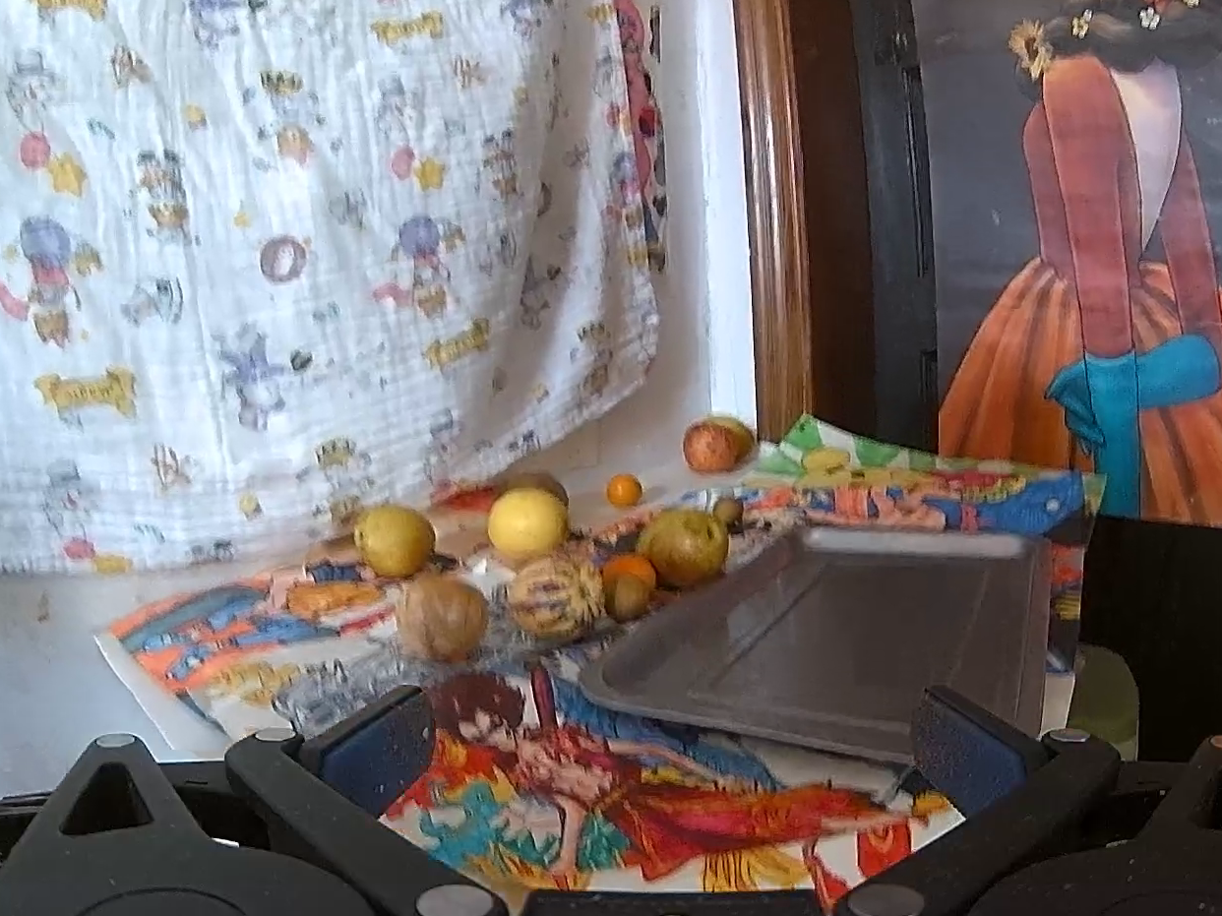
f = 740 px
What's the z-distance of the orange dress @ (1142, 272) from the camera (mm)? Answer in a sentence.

The camera sees the orange dress @ (1142, 272) at a depth of 778 mm.

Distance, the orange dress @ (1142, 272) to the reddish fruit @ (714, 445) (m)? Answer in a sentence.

The distance separating the orange dress @ (1142, 272) and the reddish fruit @ (714, 445) is roughly 0.613 m.

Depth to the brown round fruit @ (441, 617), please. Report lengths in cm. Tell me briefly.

The depth of the brown round fruit @ (441, 617) is 35.8 cm.

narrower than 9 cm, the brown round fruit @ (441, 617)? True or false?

true

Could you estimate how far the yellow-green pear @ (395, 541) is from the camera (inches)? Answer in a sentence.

Relative to the camera, the yellow-green pear @ (395, 541) sits at a depth of 19.4 in.

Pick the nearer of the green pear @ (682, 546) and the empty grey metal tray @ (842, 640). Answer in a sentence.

Of the green pear @ (682, 546) and the empty grey metal tray @ (842, 640), the shallower in depth is the empty grey metal tray.

